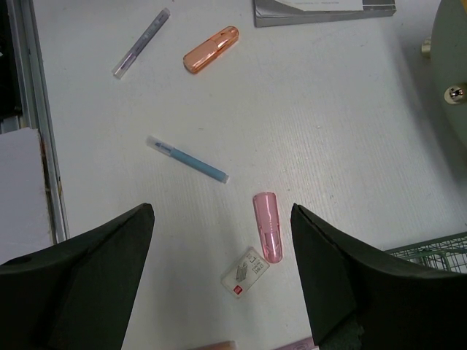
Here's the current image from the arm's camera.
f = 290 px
[request] Which is in closer range of the fingertips, the pink cap located at (265, 203) or the blue pen located at (153, 142)?
[reply] the pink cap
